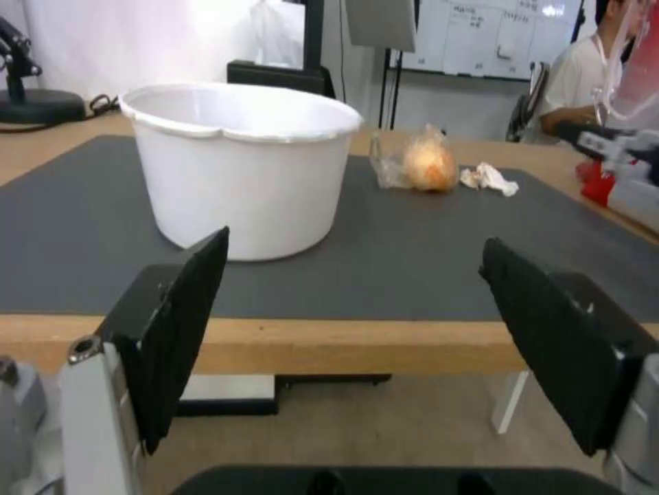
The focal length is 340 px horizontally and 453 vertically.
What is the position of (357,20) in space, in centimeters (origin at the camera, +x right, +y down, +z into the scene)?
(15.9, -96.7, 187.6)

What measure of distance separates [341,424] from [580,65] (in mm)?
1885

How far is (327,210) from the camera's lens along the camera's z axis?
32.9 centimetres

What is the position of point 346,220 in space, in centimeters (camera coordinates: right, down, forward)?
(2.0, -2.5, 39.3)

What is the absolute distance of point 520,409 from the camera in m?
1.282

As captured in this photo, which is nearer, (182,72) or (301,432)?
(182,72)

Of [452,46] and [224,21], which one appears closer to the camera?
[224,21]

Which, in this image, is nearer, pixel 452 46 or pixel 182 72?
pixel 182 72

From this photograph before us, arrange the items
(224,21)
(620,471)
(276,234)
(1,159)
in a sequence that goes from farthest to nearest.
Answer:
1. (224,21)
2. (1,159)
3. (276,234)
4. (620,471)

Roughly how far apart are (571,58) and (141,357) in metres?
2.340

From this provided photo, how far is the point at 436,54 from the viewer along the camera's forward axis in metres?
2.691

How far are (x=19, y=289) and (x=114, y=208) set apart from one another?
124 mm

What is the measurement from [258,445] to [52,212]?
35.37 inches

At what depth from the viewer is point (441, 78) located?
2.914 metres

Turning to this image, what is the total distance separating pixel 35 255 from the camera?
10.84 inches

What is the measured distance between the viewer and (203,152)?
0.814ft

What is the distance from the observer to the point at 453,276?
1.061ft

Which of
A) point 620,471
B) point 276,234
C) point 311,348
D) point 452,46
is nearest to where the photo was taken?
point 620,471

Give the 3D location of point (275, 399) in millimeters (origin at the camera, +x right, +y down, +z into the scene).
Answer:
(-186, 394, 1156)

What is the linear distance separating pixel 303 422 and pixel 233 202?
3.286 feet

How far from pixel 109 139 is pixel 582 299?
63.3 cm

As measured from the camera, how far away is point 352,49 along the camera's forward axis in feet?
8.899

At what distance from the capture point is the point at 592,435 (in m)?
0.080
